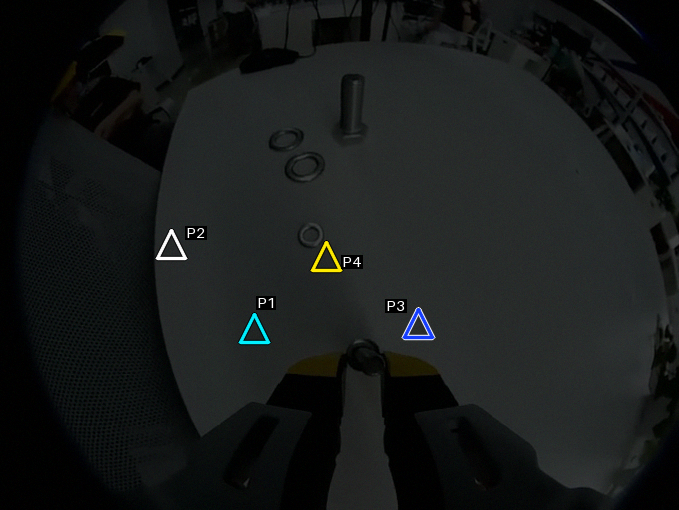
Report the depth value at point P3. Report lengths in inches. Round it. roughly 6 inches
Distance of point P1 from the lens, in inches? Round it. roughly 5 inches
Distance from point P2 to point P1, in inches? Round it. roughly 5 inches
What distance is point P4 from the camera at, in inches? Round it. roughly 6 inches
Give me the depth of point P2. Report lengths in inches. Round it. roughly 6 inches
